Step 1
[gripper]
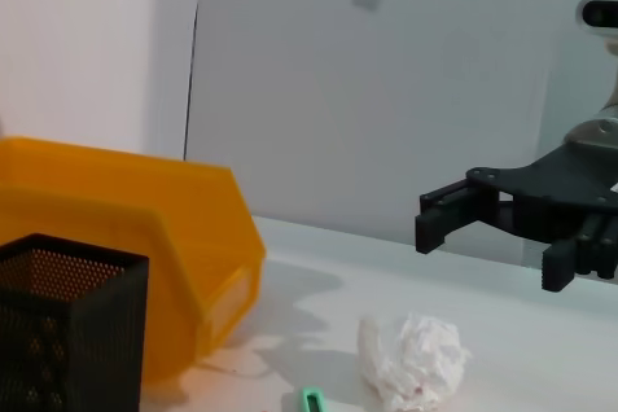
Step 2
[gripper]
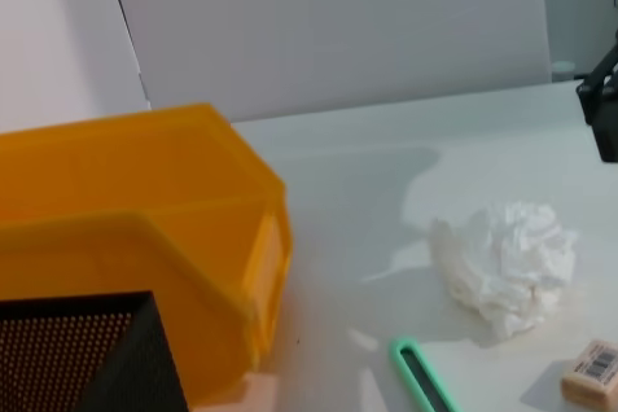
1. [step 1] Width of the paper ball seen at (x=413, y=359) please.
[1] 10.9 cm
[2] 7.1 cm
2
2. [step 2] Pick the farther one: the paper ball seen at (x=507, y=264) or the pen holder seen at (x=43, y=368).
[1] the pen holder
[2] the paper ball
2
